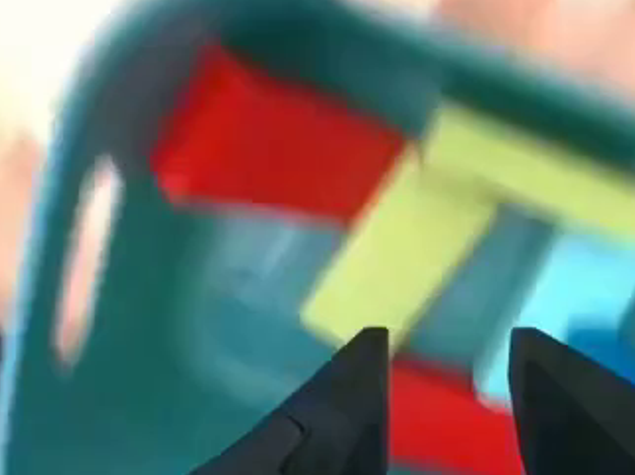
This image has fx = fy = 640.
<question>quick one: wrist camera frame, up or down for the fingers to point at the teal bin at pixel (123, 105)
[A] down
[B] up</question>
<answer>B</answer>
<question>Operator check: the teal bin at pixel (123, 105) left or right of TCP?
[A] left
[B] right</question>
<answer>A</answer>
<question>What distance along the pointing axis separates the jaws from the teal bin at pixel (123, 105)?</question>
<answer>1.9 centimetres</answer>
